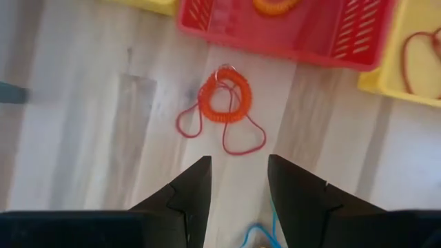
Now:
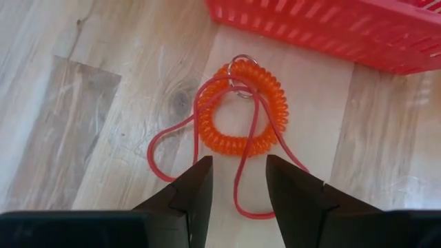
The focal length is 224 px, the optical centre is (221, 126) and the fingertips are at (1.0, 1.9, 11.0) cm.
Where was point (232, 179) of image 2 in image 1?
[221, 135]
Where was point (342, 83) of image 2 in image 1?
[289, 74]
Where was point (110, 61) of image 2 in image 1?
[150, 72]
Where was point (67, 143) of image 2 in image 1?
[134, 121]
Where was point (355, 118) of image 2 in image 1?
[296, 96]
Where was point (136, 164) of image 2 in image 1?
[170, 130]
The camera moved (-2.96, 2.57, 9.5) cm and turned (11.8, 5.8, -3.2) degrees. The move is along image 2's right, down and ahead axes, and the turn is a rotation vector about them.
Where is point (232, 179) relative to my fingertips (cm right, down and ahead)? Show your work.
Same point in image 1: (221, 135)
Lens distortion: small
Corrected for the turn = (221, 135) rotated by (-11.8, -5.8, 3.2) degrees = (196, 182)
Disparity in x = 196 - 232 = -36 px
Pixels from centre = 196 - 221 = -25 px
Depth = (focal length * move right - pixels from centre * move ahead) / disparity = (224 * (-2.96) - (-25) * 9.5) / (-36) = (-663.04 - (-237.5)) / (-36) = -425.54 / (-36) = 11.8 cm
Right of the camera = (x - centre x) * depth / focal length = (232 - 221) * 11.8 / 224 = 0.6 cm
Down from the camera = (y - centre y) * depth / focal length = (179 - 126) * 11.8 / 224 = 2.8 cm
From the fingertips = (right, down, depth) - fingertips = (0.6, 2.8, 11.8) - (1.0, 1.9, 11.0) = (-0.4, 0.9, 0.8) cm
Would closing now pinch that exact spot? maybe
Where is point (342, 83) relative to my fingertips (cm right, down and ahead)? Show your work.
Same point in image 1: (289, 74)
Lens distortion: small
Corrected for the turn = (289, 74) rotated by (-11.8, -5.8, 3.2) degrees = (265, 125)
Disparity in x = 265 - 342 = -77 px
Pixels from centre = 265 - 221 = 44 px
Depth = (focal length * move right - pixels from centre * move ahead) / disparity = (224 * (-2.96) - 44 * 9.5) / (-77) = (-663.04 - 418) / (-77) = -1081.04 / (-77) = 14.0 cm
Right of the camera = (x - centre x) * depth / focal length = (342 - 221) * 14.0 / 224 = 7.6 cm
Down from the camera = (y - centre y) * depth / focal length = (83 - 126) * 14.0 / 224 = -2.7 cm
From the fingertips = (right, down, depth) - fingertips = (7.6, -2.7, 14.0) - (1.0, 1.9, 11.0) = (6.6, -4.6, 3.0) cm
Would closing now pinch that exact spot? no
